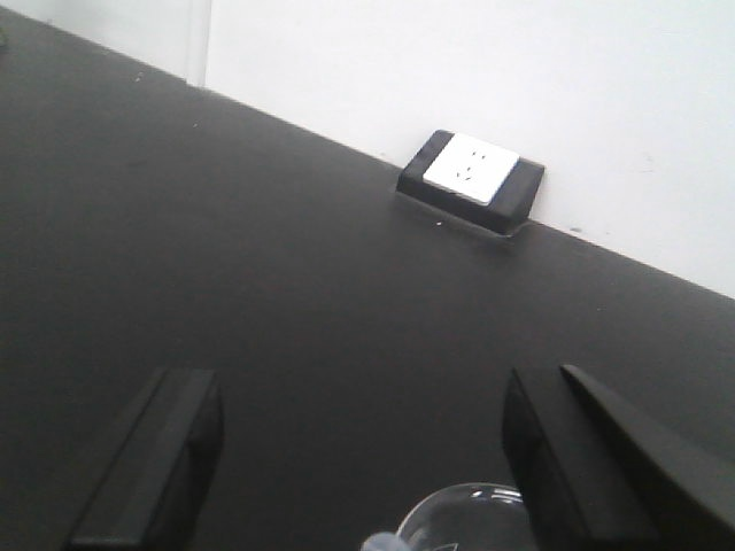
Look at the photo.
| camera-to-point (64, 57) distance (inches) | 35.0 |
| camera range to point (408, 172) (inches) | 26.3 |
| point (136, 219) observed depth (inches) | 19.3 |
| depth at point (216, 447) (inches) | 4.3 |
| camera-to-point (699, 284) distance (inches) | 24.3 |
